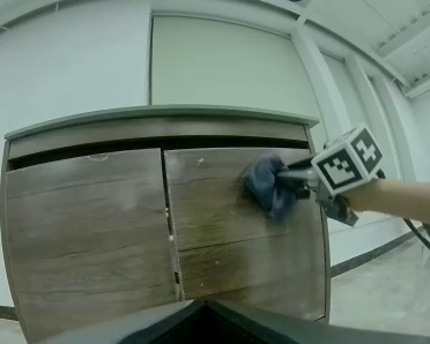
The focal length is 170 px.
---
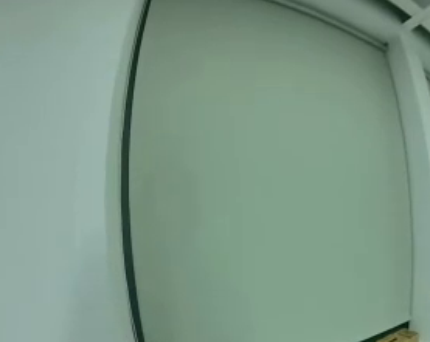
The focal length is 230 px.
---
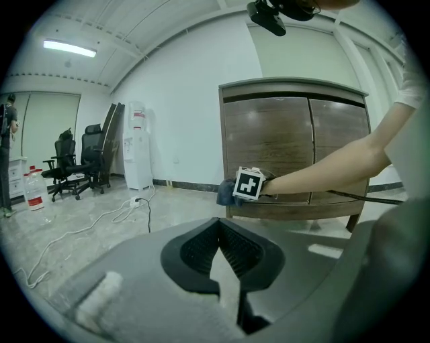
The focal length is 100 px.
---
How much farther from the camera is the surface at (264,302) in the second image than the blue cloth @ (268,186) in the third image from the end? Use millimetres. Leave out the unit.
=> 473
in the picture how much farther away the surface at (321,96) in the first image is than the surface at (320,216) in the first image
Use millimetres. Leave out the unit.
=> 1150
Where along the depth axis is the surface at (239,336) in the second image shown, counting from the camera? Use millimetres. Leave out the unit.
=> 761
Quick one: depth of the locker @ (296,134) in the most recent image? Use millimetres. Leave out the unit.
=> 317
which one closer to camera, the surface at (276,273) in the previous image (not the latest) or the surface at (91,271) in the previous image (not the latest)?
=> surface at (91,271) in the previous image (not the latest)
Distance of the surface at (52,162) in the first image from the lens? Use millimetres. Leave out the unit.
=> 275
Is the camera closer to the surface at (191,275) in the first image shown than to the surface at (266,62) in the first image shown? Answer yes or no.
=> yes
